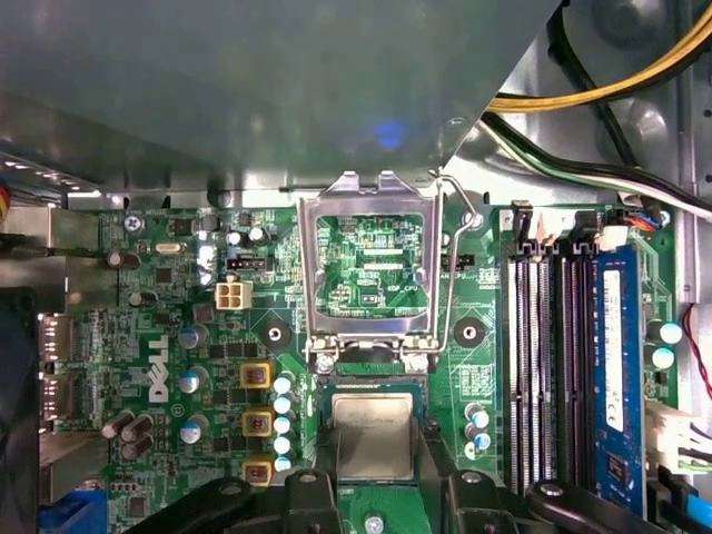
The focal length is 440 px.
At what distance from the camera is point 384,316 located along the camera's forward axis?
169 millimetres

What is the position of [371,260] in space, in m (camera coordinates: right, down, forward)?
(0.006, -0.004, 0.171)

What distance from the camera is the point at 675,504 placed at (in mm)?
149

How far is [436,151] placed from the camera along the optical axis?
130 mm

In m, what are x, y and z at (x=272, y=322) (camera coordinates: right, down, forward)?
(-0.033, 0.019, 0.171)

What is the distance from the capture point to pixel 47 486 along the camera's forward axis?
0.14 meters

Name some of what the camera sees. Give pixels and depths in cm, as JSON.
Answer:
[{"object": "cpu", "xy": [373, 437], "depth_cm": 16.3}, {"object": "motherboard", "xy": [157, 335], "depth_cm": 17.2}]

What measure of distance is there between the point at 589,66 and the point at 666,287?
9.6 cm

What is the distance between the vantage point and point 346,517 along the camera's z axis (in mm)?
168

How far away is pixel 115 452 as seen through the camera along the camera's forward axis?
0.17m

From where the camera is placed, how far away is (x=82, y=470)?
0.509ft

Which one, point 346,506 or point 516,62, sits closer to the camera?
point 516,62

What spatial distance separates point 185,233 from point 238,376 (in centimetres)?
6.0

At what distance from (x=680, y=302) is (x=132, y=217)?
8.79 inches

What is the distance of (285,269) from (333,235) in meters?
0.02

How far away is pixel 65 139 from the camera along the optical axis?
0.12 metres
